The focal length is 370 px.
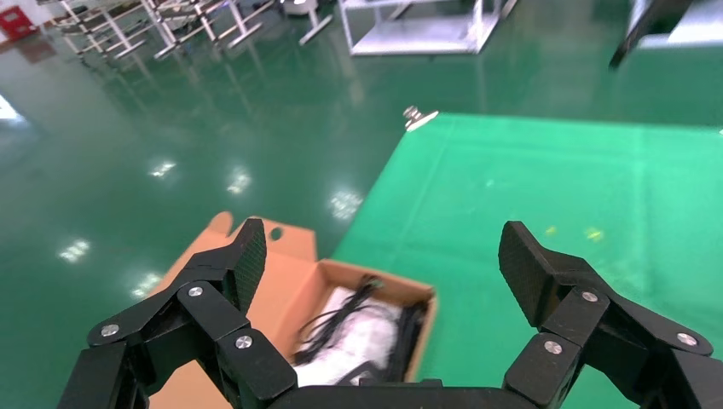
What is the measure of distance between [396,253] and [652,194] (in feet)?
1.420

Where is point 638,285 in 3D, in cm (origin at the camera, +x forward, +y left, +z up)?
(50.0, -37.5, -10.4)

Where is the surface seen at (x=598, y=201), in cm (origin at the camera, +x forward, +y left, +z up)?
(61.7, -39.5, 1.2)

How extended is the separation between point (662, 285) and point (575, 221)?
0.479 feet

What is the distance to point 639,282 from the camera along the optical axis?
0.502 m

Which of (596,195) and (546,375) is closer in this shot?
(546,375)

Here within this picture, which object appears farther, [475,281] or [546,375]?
[475,281]

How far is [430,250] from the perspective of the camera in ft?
2.014

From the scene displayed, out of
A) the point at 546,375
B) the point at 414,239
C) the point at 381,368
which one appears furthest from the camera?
the point at 414,239

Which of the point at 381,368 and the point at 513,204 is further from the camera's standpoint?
the point at 513,204

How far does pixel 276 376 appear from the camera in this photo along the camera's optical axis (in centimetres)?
7.9

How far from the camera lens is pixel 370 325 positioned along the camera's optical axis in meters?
0.520

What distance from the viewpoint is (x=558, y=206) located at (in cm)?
62.7

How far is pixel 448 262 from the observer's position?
0.591 metres

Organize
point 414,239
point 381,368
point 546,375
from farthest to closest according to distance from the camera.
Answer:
point 414,239, point 381,368, point 546,375

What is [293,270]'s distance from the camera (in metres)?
0.581

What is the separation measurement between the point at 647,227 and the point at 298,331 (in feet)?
1.797

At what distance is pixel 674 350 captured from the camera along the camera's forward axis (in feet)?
0.284

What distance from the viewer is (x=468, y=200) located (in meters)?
0.681

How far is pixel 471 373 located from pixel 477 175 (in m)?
0.395

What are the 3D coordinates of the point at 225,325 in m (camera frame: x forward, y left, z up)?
(0.094, 0.035, -0.029)

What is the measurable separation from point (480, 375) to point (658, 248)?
332 mm

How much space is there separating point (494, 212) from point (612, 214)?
180 millimetres
